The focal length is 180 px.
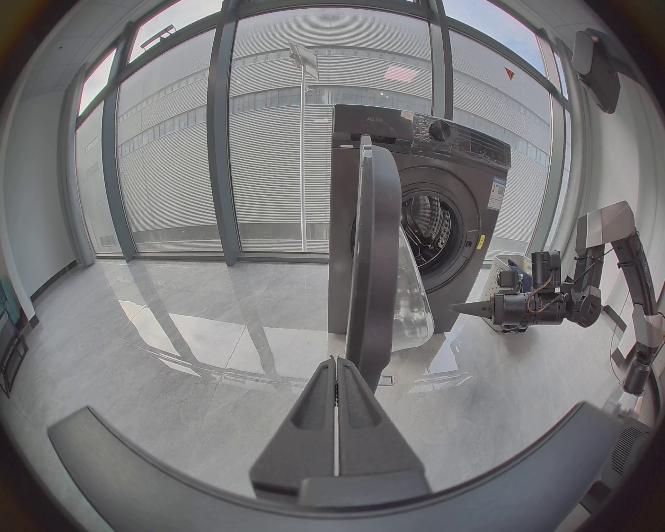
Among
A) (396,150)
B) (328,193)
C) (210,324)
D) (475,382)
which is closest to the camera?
(396,150)

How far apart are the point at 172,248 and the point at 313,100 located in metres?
1.72

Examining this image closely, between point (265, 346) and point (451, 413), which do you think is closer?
point (451, 413)

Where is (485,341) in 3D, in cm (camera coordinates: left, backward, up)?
(-76.3, -68.3, -37.7)

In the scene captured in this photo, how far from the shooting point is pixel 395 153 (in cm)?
41.7

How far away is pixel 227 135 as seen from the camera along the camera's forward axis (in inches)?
38.19

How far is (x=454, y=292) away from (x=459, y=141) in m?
0.53

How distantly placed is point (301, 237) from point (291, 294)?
496 mm

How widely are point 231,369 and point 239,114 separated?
1493 mm

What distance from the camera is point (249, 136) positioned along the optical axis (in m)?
0.99

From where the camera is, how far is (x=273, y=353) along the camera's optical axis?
67.0 cm

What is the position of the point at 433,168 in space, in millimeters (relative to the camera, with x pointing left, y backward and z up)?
(-285, -426, 274)

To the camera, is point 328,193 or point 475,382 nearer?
point 475,382

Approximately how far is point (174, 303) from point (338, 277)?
1.02 metres

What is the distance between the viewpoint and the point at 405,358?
0.66m

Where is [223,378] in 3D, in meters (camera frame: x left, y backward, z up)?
(0.402, -0.544, -0.419)

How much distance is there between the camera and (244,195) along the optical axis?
1186 millimetres

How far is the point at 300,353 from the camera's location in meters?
0.68

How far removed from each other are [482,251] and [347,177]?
0.54 m

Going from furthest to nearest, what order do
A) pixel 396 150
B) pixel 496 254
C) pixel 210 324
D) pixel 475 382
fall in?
pixel 496 254
pixel 210 324
pixel 475 382
pixel 396 150

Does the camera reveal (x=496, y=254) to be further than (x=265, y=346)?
Yes

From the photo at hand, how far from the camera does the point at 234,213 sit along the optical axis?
1243 mm

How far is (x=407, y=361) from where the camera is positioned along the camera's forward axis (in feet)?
2.10
